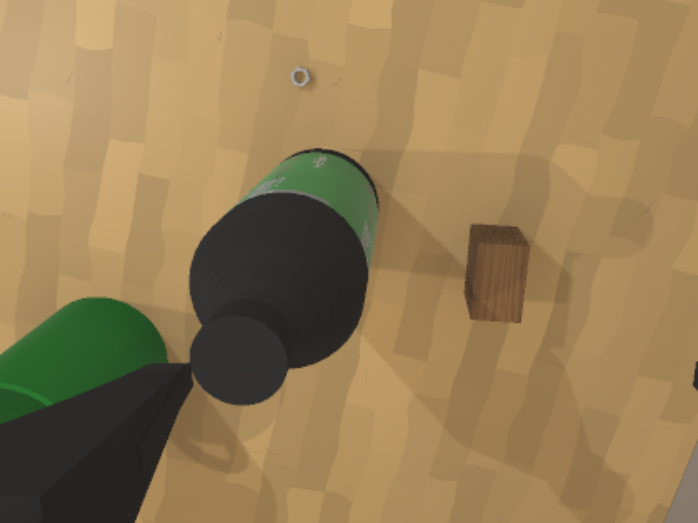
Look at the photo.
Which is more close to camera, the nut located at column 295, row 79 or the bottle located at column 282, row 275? the bottle
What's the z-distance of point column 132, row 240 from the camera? 38.3 cm
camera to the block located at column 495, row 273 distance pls 32.9 cm
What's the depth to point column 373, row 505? 43.3 cm
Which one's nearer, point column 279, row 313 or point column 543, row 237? point column 279, row 313
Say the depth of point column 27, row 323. 40.9 cm
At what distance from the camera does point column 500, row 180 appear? 35.0 cm
